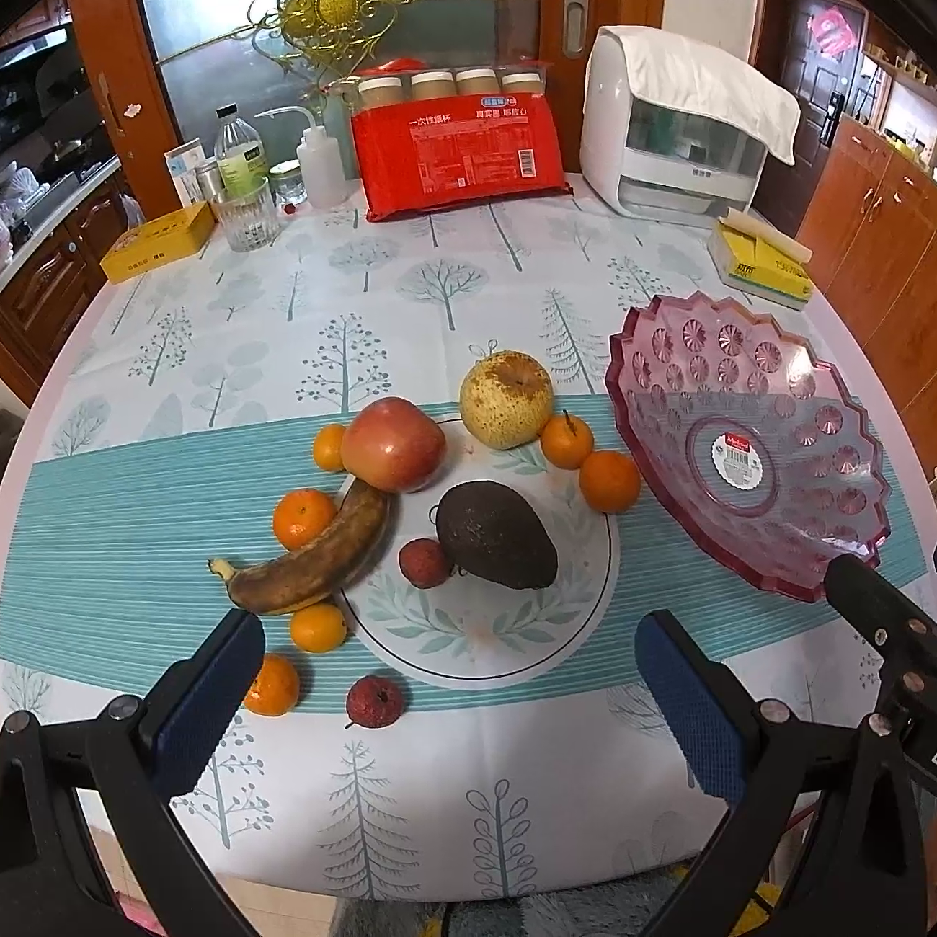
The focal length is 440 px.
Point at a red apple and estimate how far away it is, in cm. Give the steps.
Pixel: (393, 447)
Edge pixels: (352, 420), (436, 471)
Apparent span = sqrt((436 - 352)^2 + (471 - 420)^2) = 98 px
Physical span: about 6.4 cm
Depth = focal length * physical span / apparent span = 440 * 6.4 / 98 = 28.7 cm
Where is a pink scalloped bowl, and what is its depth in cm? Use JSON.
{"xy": [744, 434], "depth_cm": 33.1}
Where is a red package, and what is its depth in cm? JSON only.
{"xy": [445, 151], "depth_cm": 44.0}
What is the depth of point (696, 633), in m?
0.261
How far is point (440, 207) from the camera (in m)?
0.502
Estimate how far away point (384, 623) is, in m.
0.279
